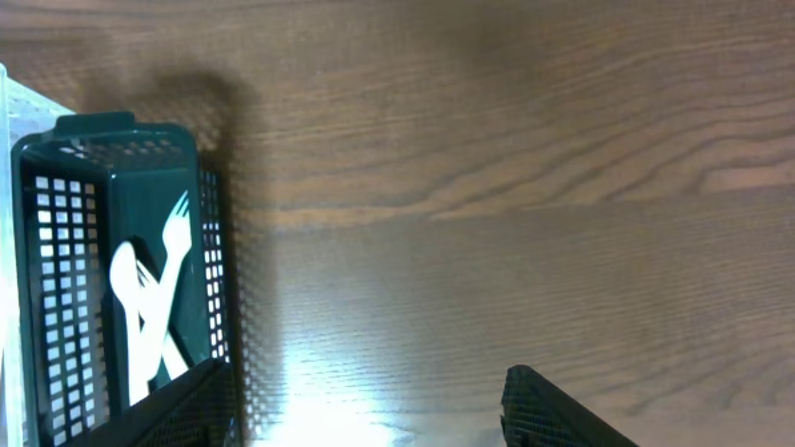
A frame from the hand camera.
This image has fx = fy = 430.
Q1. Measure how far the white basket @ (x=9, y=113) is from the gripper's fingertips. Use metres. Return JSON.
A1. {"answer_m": 0.334}

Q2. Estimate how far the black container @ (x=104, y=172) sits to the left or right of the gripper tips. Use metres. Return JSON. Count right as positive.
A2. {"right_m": -0.218}

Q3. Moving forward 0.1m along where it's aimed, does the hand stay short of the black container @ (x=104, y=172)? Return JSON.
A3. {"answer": true}

